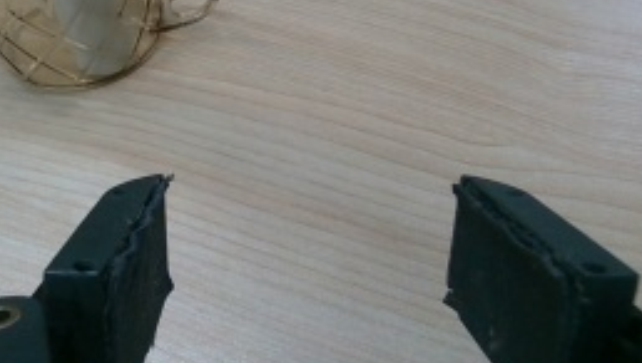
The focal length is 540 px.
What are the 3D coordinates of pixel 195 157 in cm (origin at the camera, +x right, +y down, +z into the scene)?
(-4.5, -0.8, 19.0)

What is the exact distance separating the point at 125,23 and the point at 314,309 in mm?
128

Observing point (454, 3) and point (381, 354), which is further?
point (454, 3)

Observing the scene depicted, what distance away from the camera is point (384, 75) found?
8.68 inches

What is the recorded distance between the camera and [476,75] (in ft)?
0.730

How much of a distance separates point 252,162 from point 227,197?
0.056ft

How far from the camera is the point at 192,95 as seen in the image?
0.685 ft

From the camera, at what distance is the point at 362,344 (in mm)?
154

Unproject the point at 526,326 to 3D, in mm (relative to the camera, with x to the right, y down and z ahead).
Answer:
(30, 22, 84)

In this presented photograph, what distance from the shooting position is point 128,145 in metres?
0.192

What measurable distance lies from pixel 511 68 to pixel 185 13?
0.449ft

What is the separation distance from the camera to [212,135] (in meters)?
0.197

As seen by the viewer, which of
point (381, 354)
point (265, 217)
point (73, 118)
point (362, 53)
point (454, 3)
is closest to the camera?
point (381, 354)

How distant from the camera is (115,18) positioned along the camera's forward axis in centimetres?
19.5

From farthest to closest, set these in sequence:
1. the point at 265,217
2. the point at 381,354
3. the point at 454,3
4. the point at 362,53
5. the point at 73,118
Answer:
the point at 454,3
the point at 362,53
the point at 73,118
the point at 265,217
the point at 381,354

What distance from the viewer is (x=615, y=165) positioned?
19.8cm

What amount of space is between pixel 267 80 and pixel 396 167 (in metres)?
0.064

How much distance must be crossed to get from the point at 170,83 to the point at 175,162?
4.2cm

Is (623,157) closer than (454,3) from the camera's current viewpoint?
Yes

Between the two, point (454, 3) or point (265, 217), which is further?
point (454, 3)

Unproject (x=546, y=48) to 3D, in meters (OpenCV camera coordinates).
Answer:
(0.092, -0.055, 0.235)

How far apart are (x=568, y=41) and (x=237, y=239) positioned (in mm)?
165

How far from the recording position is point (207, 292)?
16.0 cm
